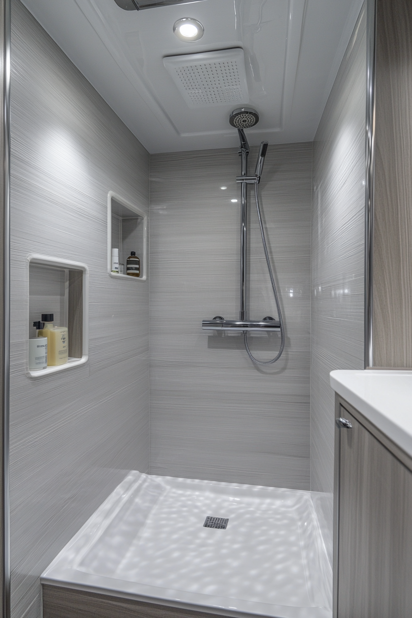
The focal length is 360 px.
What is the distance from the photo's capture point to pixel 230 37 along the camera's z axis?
1.23 meters

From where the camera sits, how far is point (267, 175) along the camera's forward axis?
6.84 ft

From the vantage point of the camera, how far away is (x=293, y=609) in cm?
116

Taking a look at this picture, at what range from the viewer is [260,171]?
77.4 inches

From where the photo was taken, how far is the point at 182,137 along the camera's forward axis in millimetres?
1998

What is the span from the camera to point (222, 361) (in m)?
2.14

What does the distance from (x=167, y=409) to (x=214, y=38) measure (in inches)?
72.8

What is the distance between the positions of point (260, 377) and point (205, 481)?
2.22ft

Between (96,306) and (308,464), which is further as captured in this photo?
(308,464)

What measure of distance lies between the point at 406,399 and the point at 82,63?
62.1 inches

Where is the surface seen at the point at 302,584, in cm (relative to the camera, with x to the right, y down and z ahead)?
(36, 103, 134)

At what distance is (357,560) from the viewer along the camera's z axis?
24.4 inches

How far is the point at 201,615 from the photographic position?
3.82 ft

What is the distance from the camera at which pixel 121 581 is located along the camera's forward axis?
124cm

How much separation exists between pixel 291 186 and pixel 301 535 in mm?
1795

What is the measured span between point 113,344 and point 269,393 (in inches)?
37.4

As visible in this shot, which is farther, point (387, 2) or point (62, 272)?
point (62, 272)

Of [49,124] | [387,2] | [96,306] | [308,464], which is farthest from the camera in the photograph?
[308,464]

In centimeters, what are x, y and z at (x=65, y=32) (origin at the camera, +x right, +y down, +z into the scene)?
(-48, -94, 122)

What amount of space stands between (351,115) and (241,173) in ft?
3.12

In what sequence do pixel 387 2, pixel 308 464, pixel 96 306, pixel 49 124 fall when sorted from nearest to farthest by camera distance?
pixel 387 2 → pixel 49 124 → pixel 96 306 → pixel 308 464

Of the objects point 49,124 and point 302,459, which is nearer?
point 49,124

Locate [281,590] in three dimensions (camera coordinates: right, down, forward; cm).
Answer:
(28, 103, 131)
